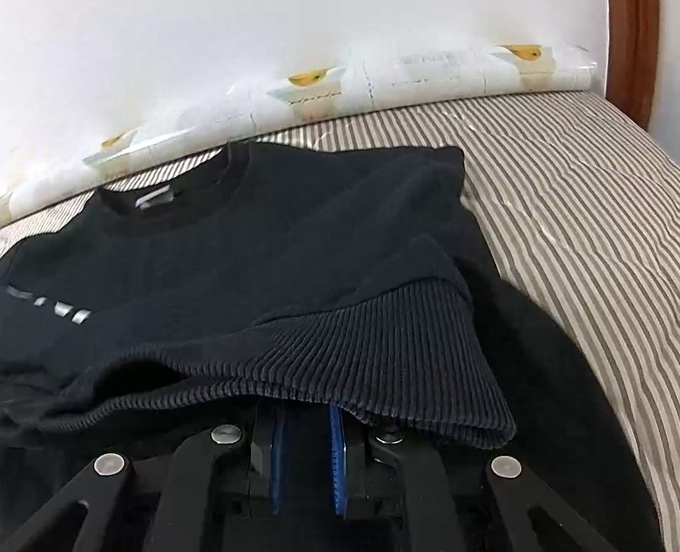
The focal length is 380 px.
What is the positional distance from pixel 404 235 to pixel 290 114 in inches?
8.76

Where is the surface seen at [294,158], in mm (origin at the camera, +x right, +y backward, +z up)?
(-37, -305, 98)

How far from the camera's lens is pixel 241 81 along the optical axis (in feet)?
1.248

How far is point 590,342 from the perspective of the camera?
17.1cm

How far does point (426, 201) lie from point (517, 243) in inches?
2.59

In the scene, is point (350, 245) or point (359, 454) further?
point (350, 245)

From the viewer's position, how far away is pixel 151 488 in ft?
0.198

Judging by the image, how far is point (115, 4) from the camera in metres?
0.288

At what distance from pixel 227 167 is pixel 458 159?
20.0cm

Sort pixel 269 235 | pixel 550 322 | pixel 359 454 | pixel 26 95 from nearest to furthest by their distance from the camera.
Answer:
pixel 359 454 → pixel 550 322 → pixel 269 235 → pixel 26 95

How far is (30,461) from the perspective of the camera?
0.143 meters

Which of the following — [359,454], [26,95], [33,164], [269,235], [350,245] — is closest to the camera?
[359,454]

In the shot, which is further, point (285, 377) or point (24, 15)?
point (24, 15)

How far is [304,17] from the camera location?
338 millimetres

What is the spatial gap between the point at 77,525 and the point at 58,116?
52.7 cm

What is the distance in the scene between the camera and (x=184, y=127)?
14.56 inches

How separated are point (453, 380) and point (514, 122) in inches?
12.76

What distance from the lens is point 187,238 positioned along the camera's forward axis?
27.7cm

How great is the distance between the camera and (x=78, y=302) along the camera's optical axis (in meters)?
0.247

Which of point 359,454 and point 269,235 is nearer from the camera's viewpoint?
point 359,454

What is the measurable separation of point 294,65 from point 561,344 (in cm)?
37.8

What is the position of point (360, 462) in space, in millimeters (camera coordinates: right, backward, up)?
(5, -73, -39)

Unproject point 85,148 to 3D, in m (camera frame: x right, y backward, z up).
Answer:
(-0.335, -0.401, 0.170)
